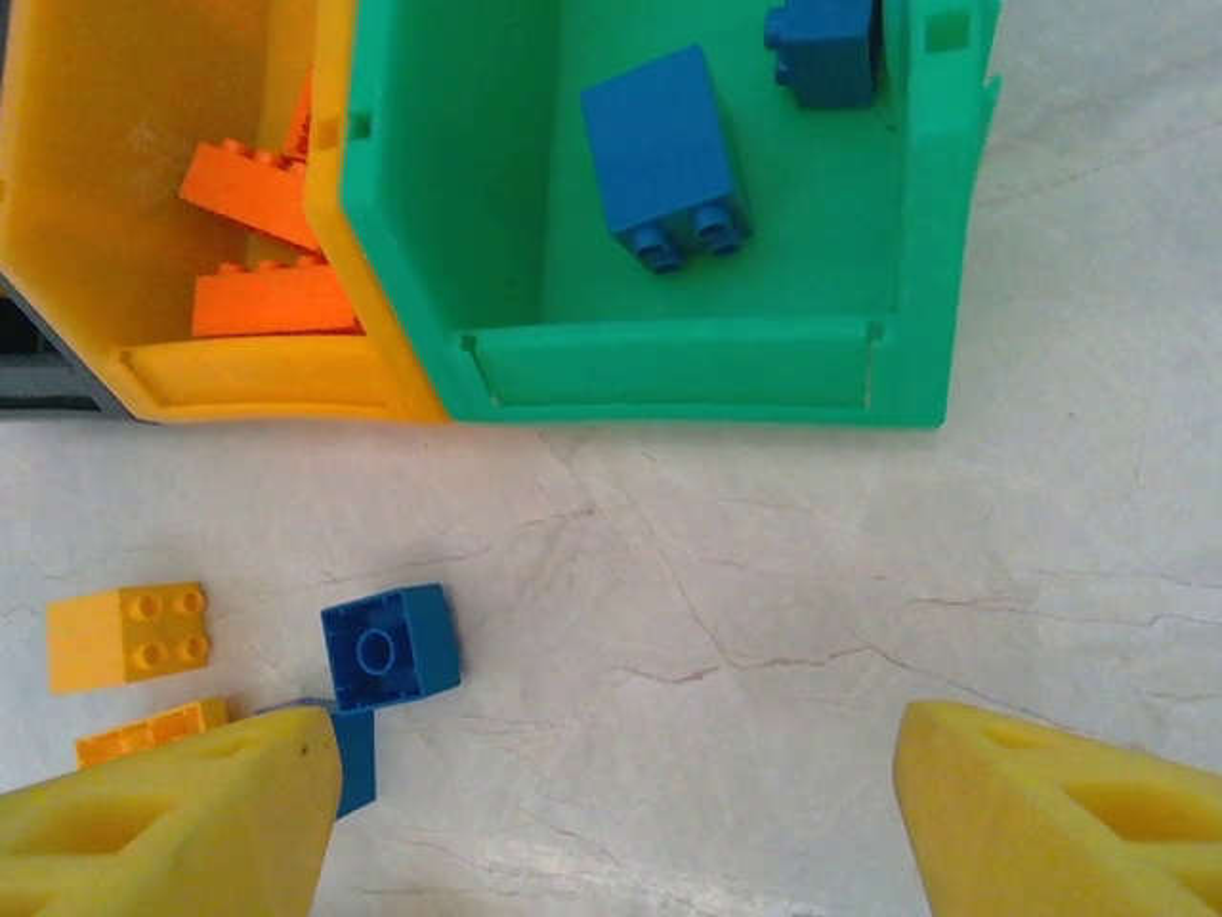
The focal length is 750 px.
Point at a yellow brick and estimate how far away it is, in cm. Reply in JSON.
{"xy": [128, 635], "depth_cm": 24.6}
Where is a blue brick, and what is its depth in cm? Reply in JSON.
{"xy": [655, 128], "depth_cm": 18.0}
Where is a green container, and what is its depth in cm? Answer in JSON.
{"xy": [854, 348], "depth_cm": 15.1}
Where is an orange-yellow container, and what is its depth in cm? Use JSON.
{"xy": [117, 86], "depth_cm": 22.6}
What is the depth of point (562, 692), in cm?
21.7
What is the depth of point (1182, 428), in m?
0.165
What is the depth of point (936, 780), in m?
0.082
